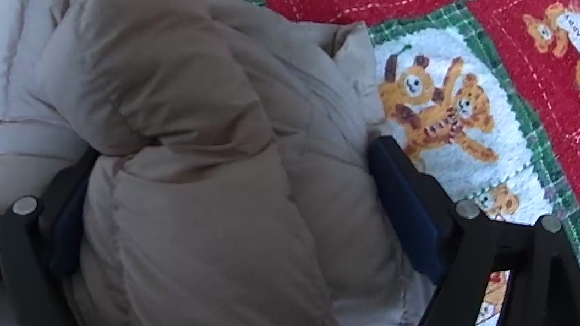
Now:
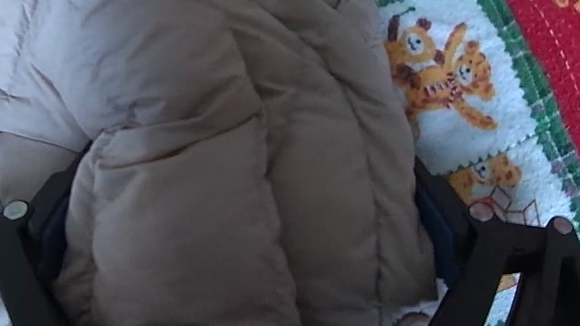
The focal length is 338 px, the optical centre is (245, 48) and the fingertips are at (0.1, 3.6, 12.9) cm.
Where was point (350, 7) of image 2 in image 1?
[349, 57]
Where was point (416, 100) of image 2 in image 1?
[417, 139]
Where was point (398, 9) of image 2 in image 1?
[395, 48]
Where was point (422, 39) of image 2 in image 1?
[420, 80]
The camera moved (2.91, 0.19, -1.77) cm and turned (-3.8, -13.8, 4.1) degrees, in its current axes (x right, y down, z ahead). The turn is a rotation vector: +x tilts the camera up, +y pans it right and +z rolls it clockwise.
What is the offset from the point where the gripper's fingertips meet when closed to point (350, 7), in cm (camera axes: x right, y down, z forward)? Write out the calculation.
In image 1: (349, 57)
Lens distortion: small
Corrected for the turn = (349, 57) rotated by (3.8, 13.8, -4.1) degrees = (447, 23)
Parallax in x = 447 - 350 = 97 px
Pixels from centre = 447 - 245 = 202 px
Depth = (focal length · move right - pixels from centre · move ahead) / parallax = (338 · 2.91 - 202 · (-1.77)) / 97 = (983.58 - (-357.54)) / 97 = 1341.12 / 97 = 13.8 cm
Right of the camera ≈ 4.5 cm
Down from the camera ≈ -1.7 cm
Offset = (right, down, depth) - fingertips = (4.5, -1.7, 13.8) - (0.1, 3.6, 12.9) = (4.4, -5.3, 0.9) cm
Is that point where the fingertips would close? no
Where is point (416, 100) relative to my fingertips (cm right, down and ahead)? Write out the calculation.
In image 1: (417, 139)
Lens distortion: noticeable, but triangulation still works here
Corrected for the turn = (417, 139) rotated by (3.8, 13.8, -4.1) degrees = (539, 111)
Parallax in x = 539 - 416 = 123 px
Pixels from centre = 539 - 245 = 294 px
Depth = (focal length · move right - pixels from centre · move ahead) / parallax = (338 · 2.91 - 294 · (-1.77)) / 123 = (983.58 - (-520.38)) / 123 = 1503.96 / 123 = 12.2 cm
Right of the camera ≈ 6.9 cm
Down from the camera ≈ 2.1 cm
Offset = (right, down, depth) - fingertips = (6.9, 2.1, 12.2) - (0.1, 3.6, 12.9) = (6.8, -1.5, -0.7) cm
Is that point where the fingertips would close? no
